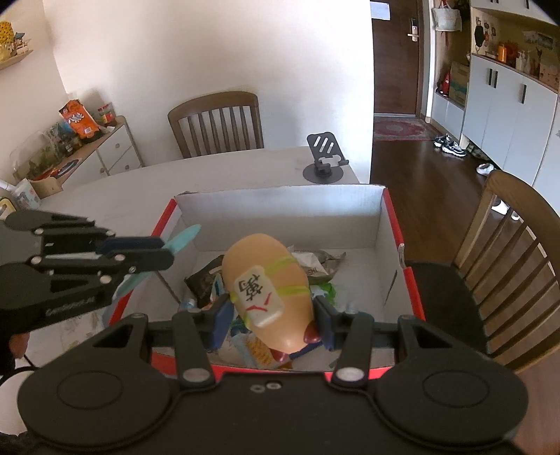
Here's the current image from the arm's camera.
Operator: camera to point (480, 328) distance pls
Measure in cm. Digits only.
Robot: 50.5
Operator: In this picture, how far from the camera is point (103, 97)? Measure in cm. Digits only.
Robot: 103.6
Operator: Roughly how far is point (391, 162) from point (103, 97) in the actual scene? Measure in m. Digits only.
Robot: 2.075
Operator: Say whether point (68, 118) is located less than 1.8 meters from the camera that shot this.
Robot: Yes
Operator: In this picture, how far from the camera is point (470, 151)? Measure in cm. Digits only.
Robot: 183.9
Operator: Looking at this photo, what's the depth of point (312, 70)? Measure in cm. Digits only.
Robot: 100.4
